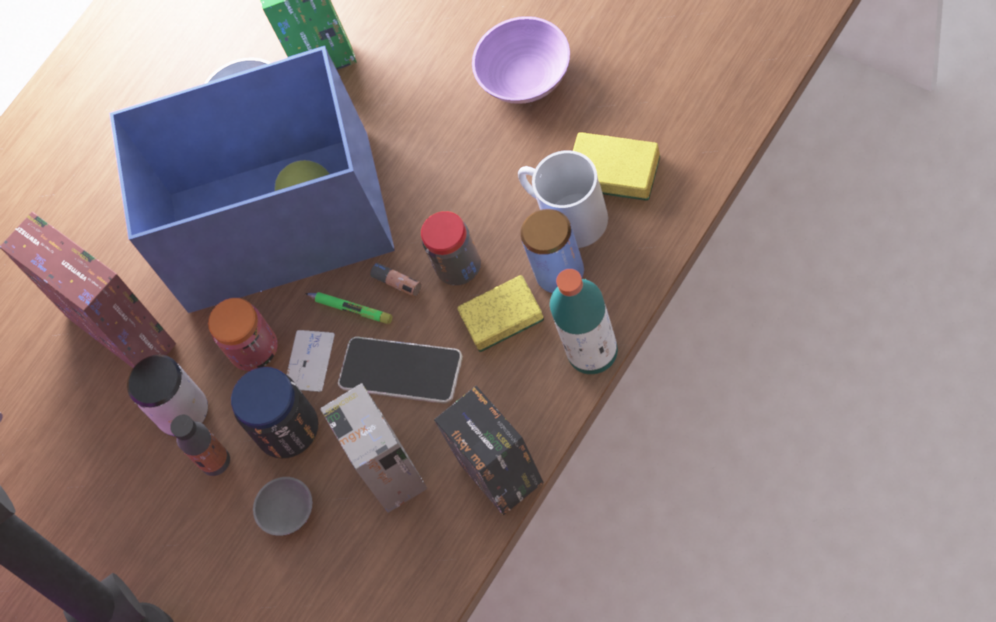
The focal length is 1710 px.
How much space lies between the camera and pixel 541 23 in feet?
7.917

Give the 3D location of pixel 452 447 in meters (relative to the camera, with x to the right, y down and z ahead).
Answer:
(-0.056, 0.168, 2.098)

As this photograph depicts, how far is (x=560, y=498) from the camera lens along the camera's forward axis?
9.144 ft

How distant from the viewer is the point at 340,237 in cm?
228.3

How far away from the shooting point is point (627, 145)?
7.581 feet

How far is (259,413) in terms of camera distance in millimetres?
2146

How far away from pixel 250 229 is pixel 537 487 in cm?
49.8

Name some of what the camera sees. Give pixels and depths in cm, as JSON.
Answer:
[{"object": "bowl", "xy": [282, 506], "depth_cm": 220.7}]

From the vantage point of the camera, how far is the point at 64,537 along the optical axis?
2.251m

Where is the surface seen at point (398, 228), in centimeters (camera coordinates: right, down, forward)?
(-13.8, -11.4, 236.0)

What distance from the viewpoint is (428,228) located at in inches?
87.79

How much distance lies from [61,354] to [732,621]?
109.2cm

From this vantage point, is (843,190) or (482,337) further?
(843,190)

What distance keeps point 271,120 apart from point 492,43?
335 millimetres

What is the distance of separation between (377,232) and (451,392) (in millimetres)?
243

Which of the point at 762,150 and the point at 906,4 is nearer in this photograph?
the point at 762,150

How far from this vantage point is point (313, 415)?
7.301 ft

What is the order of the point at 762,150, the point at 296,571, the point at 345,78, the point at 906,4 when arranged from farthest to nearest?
the point at 906,4, the point at 345,78, the point at 762,150, the point at 296,571
